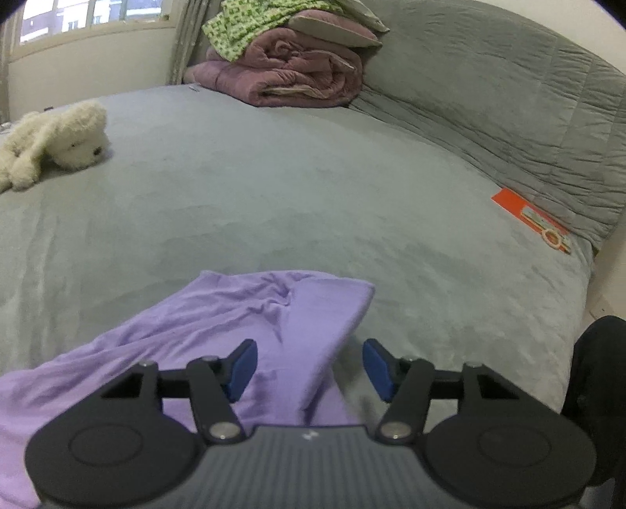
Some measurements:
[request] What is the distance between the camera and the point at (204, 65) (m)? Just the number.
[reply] 0.99
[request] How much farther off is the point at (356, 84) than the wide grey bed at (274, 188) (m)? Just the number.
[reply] 0.60
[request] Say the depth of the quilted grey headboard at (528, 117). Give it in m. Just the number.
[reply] 0.59
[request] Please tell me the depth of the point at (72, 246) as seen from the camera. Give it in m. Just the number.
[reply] 0.23
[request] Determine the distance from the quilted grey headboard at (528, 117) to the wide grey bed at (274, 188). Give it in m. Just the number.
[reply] 0.79
